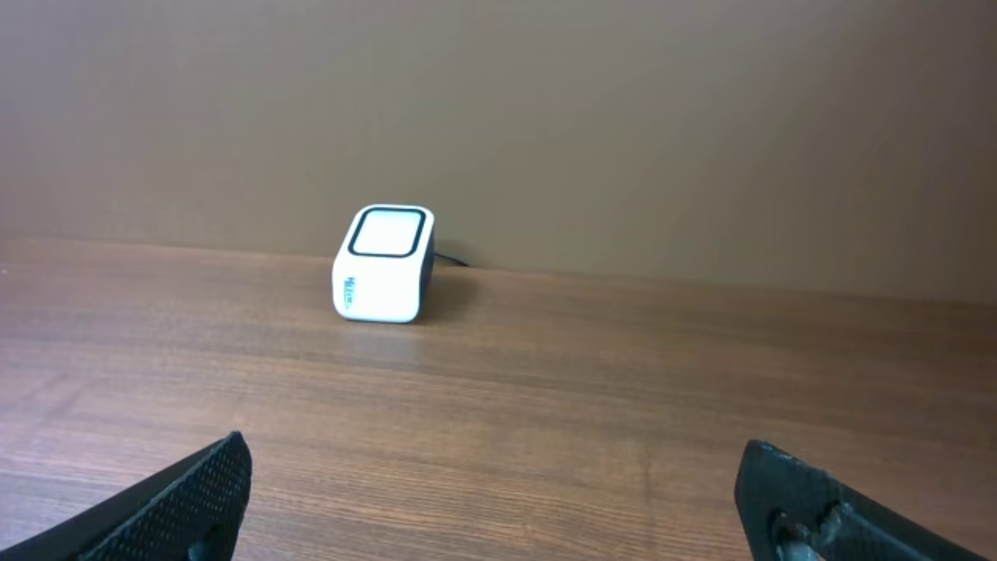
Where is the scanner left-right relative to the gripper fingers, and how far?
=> 110 mm to the left
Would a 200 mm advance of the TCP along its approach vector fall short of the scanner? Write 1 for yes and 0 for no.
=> 1
